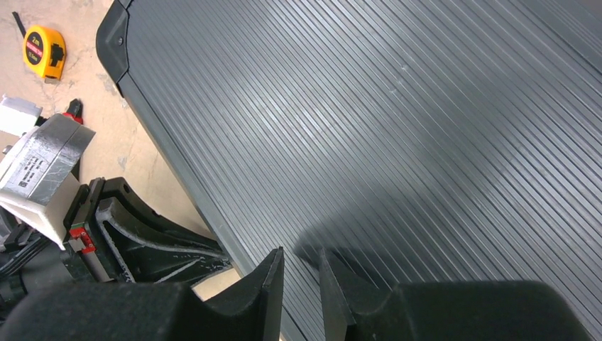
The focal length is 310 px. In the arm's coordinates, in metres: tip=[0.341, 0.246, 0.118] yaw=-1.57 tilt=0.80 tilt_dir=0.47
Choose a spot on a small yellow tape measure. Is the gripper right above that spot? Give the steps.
Small yellow tape measure: at (45, 50)
Going straight down, the gripper lands at: (311, 244)
Error right in the picture ≈ -0.384 m
Error up in the picture ≈ 0.179 m
Picture right, in the arm's axes = (cos(yaw), sin(yaw)) = (cos(-1.57), sin(-1.57)) = (0.001, -1.000)
Picture up, in the arm's axes = (-sin(yaw), cos(yaw)) = (1.000, 0.001)
Move = error right · picture right + error up · picture up = -0.384 · (0.001, -1.000) + 0.179 · (1.000, 0.001) = (0.179, 0.384) m
New position = tip + move = (0.341, 0.246) + (0.179, 0.384) = (0.520, 0.630) m
Distance to move = √(0.179² + 0.384²) = 0.424 m
Lined up (within 0.02 m)? 0.424 ≥ 0.02, so no
